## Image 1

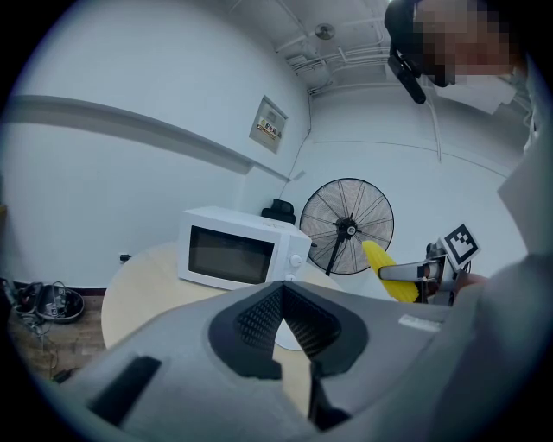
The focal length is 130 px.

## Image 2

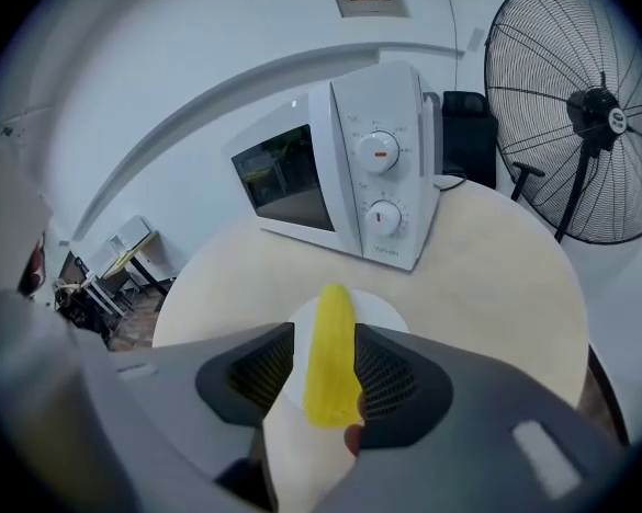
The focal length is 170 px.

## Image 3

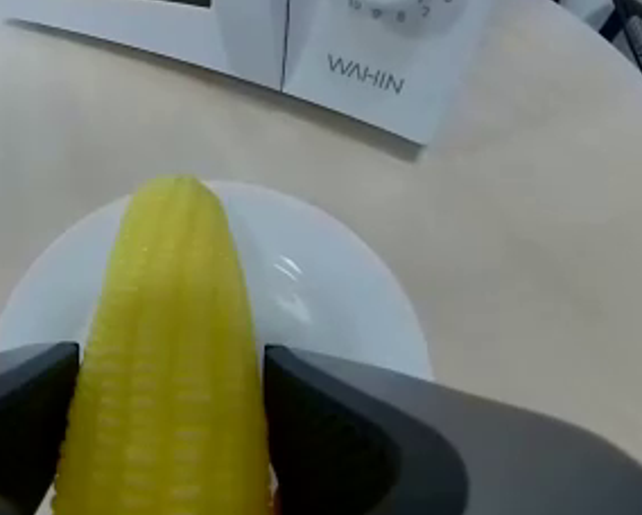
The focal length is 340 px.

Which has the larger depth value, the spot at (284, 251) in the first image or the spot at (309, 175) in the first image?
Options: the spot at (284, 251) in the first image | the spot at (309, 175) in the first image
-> the spot at (309, 175) in the first image
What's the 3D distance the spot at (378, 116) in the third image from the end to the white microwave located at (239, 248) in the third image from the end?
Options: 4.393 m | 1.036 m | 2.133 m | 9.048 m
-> 2.133 m
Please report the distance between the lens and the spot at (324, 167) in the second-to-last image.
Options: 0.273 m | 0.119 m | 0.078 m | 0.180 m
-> 0.180 m
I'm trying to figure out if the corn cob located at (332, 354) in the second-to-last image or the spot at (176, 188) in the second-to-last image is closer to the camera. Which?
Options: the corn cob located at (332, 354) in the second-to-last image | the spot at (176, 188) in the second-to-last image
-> the corn cob located at (332, 354) in the second-to-last image
